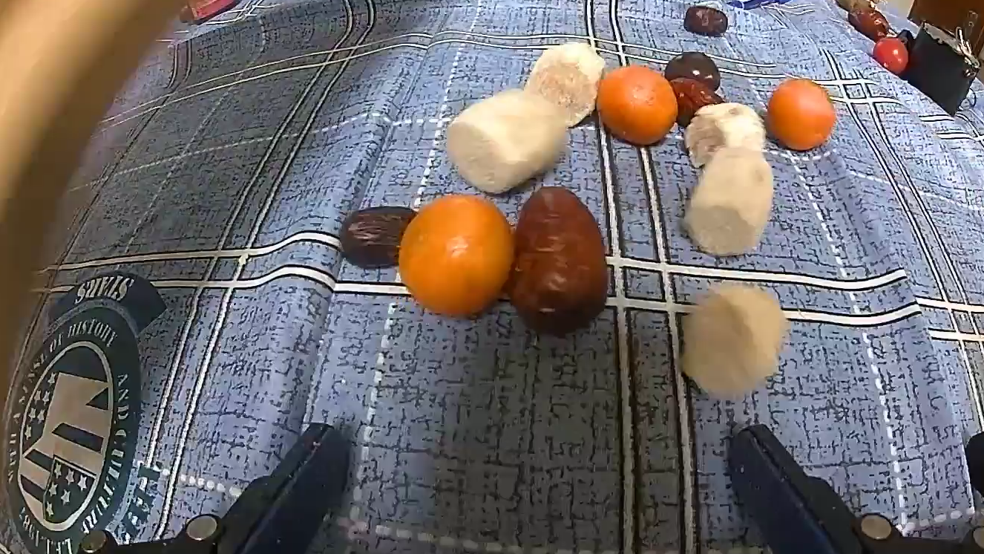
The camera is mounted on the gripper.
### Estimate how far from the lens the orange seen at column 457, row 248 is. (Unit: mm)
roughly 115 millimeters

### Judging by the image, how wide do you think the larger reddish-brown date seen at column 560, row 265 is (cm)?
roughly 2.4 centimeters

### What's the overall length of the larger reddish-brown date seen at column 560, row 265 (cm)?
roughly 4.2 centimeters

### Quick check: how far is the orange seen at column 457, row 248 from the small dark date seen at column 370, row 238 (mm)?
roughly 38 millimeters

